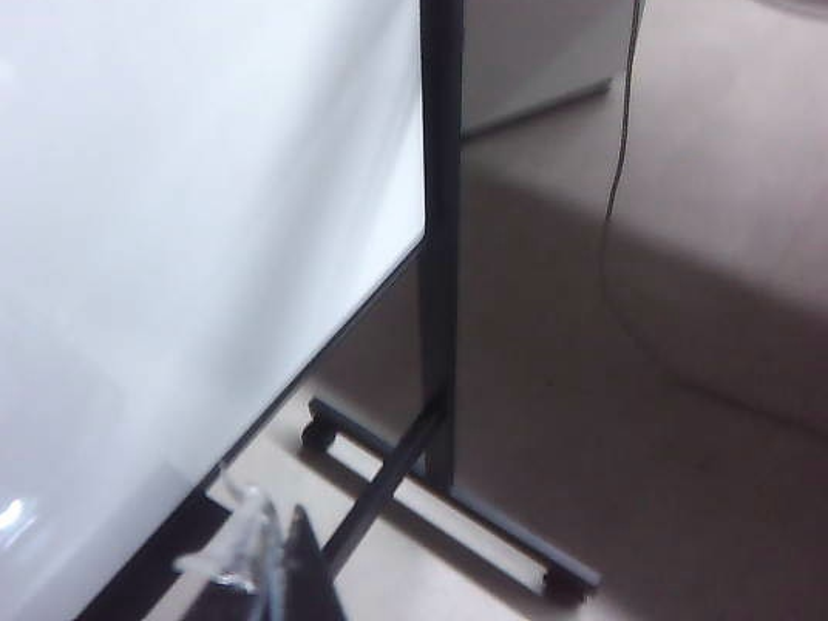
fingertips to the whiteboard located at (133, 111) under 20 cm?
No.
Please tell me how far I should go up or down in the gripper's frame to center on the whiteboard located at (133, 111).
Down: 2.7 cm.
